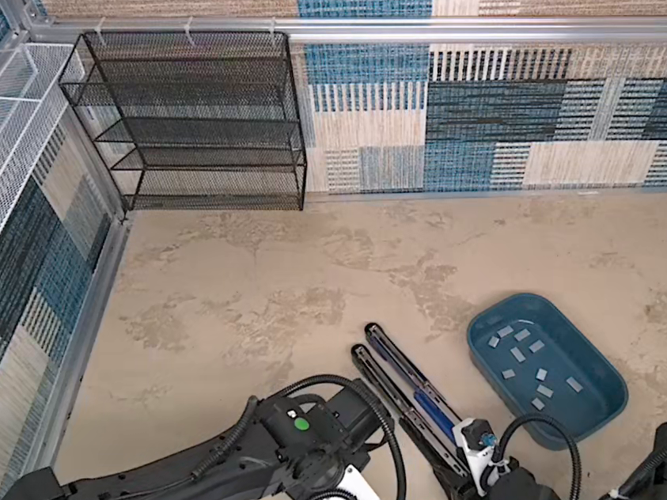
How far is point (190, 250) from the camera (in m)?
1.165
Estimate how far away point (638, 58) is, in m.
1.044
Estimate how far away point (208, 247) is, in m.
1.169
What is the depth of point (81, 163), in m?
1.139
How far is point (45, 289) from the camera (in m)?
1.013
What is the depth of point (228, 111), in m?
1.117
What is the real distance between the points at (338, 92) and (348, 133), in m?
0.093
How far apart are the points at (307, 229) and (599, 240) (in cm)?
57.1
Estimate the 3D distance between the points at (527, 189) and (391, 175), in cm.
29.2
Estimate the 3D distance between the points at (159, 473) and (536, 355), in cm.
66.6
